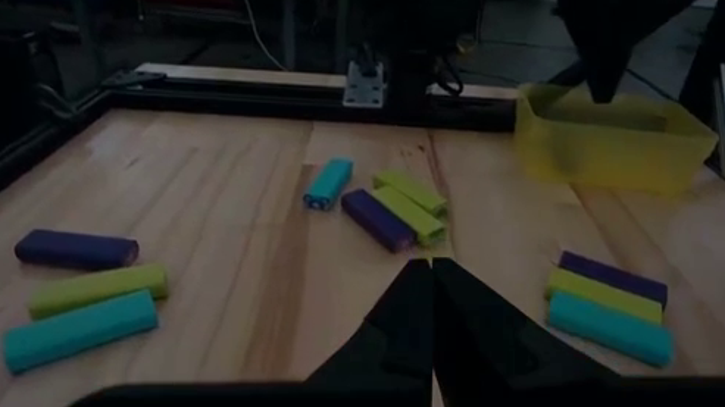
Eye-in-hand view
How much is the distance from the spot at pixel <290, 105> to the spot at pixel <646, 259> (metres)? Round it.
Around 0.4m, point to point.
Find the distance between the spot at pixel <290, 105> and the camera. Use metres. Round it.
About 0.6m.
From where the camera is, is the spot at pixel <318, 24> the more distant one compared to the spot at pixel <646, 259>? Write 1 for yes and 0 for no.
1
Identify the one closer to the camera: the spot at pixel <96, 152> or the spot at pixel <43, 18>.
The closer one is the spot at pixel <96, 152>.
From the camera's point of view, is the spot at pixel <91, 83> or the spot at pixel <219, 30> farther away?
The spot at pixel <219, 30>, it's more distant.
